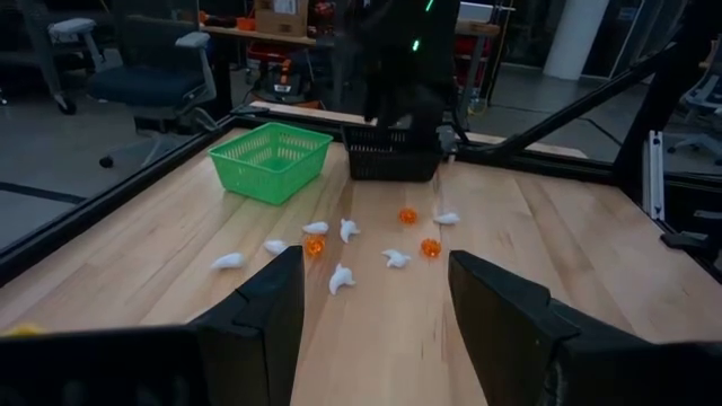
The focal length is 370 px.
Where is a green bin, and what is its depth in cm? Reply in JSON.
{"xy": [256, 168], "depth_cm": 44.6}
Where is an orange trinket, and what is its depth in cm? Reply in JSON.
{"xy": [430, 244], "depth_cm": 43.3}
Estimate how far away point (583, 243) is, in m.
0.47
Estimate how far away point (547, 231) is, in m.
0.49
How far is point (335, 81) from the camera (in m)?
2.89
